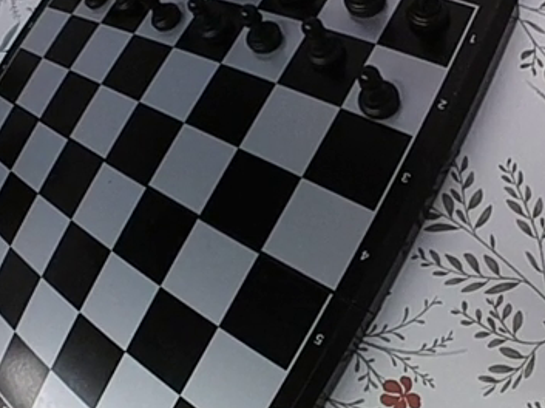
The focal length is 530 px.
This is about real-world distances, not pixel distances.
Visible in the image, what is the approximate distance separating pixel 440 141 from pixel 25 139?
0.216 metres

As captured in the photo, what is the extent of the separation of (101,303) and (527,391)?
6.79 inches

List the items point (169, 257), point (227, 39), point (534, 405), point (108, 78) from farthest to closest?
point (108, 78)
point (227, 39)
point (169, 257)
point (534, 405)

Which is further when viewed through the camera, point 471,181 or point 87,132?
point 87,132

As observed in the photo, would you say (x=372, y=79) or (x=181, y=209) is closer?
(x=372, y=79)

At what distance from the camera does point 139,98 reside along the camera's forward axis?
243 millimetres

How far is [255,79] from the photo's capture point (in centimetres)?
22.1

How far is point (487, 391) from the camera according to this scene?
166 millimetres

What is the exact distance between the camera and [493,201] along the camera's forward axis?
0.185 m

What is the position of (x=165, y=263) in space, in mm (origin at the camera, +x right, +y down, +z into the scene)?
(-43, 24, 210)

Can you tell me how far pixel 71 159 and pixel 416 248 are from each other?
16.8cm

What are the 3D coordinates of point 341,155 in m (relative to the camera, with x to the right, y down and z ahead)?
(0.026, -0.018, 0.196)

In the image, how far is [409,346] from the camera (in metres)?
0.181

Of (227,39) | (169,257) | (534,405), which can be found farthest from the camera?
(227,39)

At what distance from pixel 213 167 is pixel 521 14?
149 millimetres

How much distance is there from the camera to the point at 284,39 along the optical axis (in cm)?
22.1

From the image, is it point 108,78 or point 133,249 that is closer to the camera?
point 133,249

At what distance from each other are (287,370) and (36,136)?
18.5 centimetres

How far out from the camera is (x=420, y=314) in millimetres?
184

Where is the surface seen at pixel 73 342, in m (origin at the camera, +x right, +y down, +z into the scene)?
(-0.088, 0.061, 0.217)

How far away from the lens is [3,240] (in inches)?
9.94

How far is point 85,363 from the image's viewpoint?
0.211m

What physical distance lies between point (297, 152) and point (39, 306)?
14.1 cm
